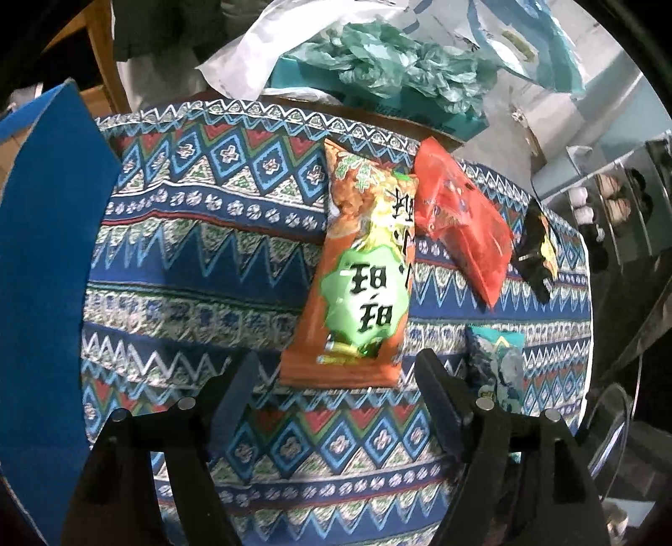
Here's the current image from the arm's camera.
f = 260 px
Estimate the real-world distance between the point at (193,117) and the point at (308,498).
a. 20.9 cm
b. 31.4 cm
b
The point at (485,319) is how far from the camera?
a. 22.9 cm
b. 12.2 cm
a
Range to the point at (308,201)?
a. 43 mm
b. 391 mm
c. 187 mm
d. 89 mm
c
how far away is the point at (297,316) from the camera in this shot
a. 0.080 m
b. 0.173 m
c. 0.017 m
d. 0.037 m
b
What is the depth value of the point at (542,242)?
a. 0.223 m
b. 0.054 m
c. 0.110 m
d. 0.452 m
a
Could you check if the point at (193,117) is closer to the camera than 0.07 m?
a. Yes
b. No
b
